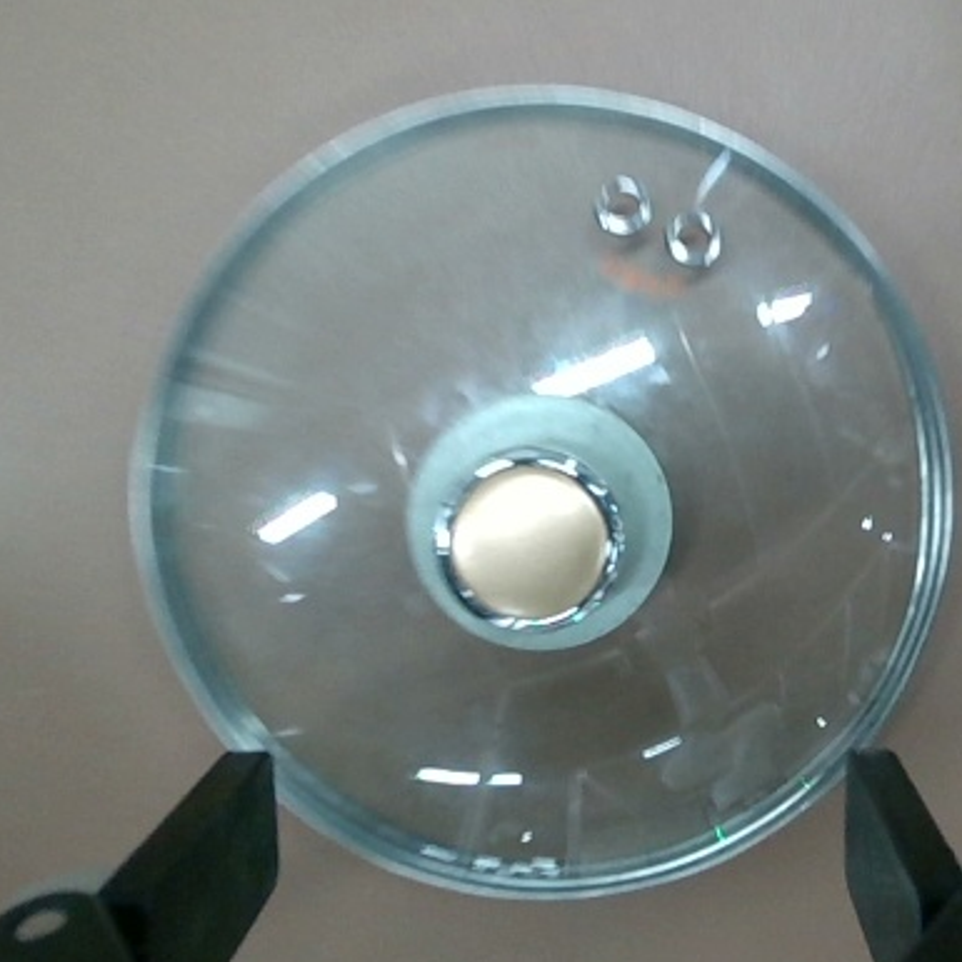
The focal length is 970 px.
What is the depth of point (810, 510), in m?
0.291
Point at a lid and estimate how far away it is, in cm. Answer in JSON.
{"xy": [543, 468], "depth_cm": 24.2}
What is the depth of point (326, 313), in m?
0.286
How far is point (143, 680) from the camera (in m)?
0.293
